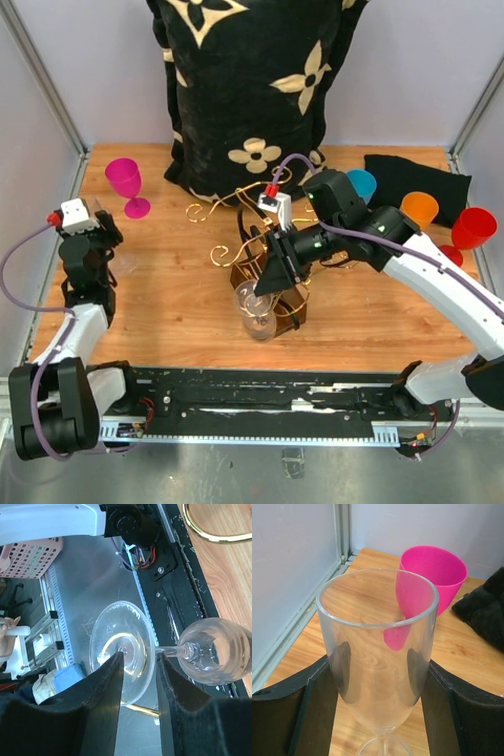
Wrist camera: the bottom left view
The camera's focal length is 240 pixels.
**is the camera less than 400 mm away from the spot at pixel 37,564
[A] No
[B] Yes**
A

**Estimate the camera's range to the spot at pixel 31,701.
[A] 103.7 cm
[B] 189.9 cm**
A

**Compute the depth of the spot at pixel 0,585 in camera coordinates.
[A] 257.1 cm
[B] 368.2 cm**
B

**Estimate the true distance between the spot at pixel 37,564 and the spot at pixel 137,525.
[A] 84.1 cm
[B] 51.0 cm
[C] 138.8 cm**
B

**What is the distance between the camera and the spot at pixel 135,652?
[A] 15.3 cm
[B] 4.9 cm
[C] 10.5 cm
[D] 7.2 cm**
A

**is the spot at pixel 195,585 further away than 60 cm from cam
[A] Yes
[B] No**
B

